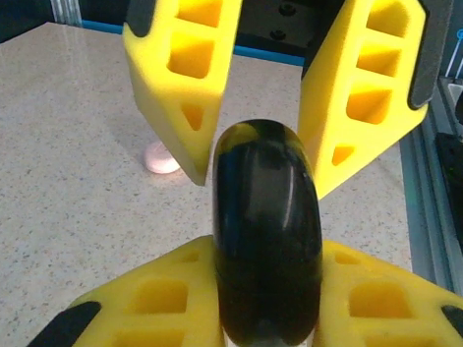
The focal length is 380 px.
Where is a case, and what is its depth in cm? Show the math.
Location: (264, 231)
Edge pixels: (213, 235), (320, 235)
Apparent size = 320 - 213 = 107 px
True size ≈ 1.9 cm
Depth = focal length · true size / apparent size = 380 · 1.9 / 107 = 6.7 cm
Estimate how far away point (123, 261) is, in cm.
34.1
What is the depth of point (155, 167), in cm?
43.1
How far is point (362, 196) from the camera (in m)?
0.435
